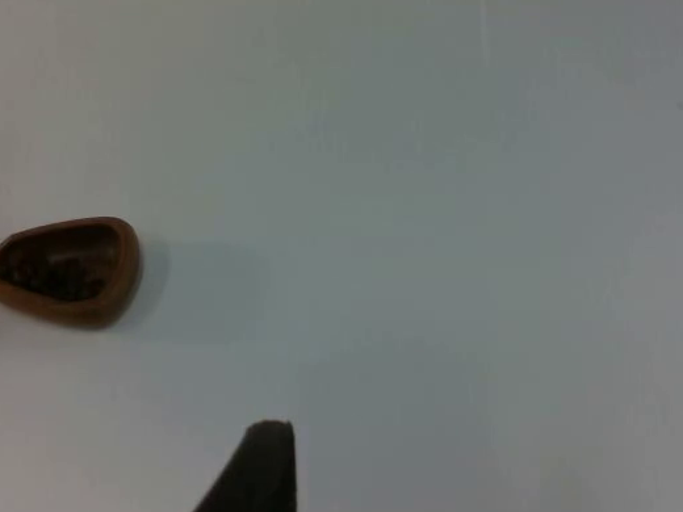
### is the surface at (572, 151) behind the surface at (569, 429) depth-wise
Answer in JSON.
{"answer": true}

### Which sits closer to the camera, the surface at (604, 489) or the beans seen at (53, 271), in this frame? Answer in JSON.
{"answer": "surface at (604, 489)"}

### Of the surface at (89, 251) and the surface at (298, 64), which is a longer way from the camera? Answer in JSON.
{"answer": "surface at (298, 64)"}

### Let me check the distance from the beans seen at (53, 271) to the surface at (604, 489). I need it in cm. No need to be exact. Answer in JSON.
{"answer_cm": 33}

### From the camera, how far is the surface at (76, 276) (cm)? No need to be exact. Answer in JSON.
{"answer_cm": 49}

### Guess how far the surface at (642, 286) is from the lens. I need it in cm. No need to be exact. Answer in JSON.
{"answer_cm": 48}

